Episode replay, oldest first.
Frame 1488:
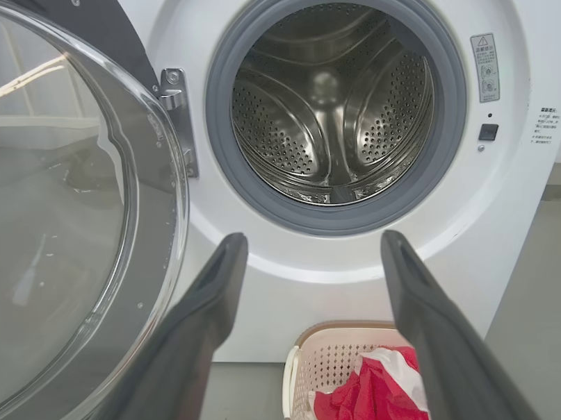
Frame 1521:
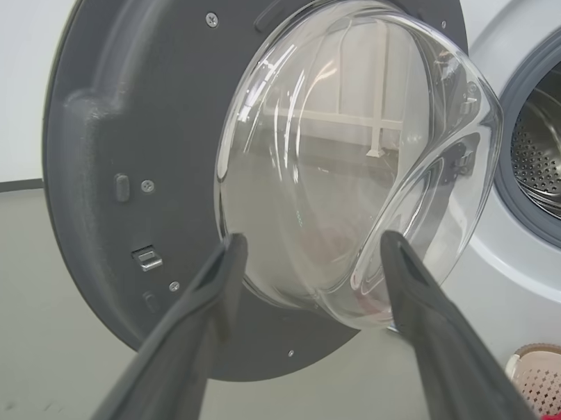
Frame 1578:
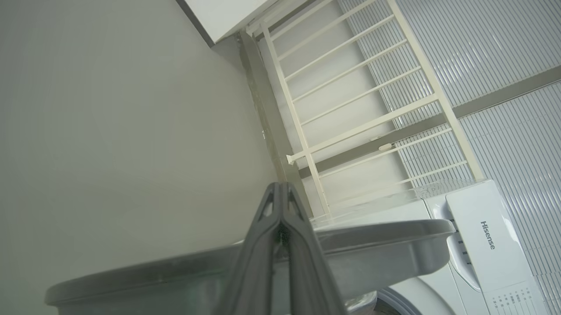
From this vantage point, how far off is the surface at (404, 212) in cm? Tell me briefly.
44.5 cm or so.

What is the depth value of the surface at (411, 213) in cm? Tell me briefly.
I'd estimate 43.9 cm.

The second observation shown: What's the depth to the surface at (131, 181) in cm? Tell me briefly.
It's roughly 18.8 cm from the lens.

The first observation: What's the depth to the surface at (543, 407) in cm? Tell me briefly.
Looks like 54.2 cm.

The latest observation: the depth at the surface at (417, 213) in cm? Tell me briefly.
43.5 cm.

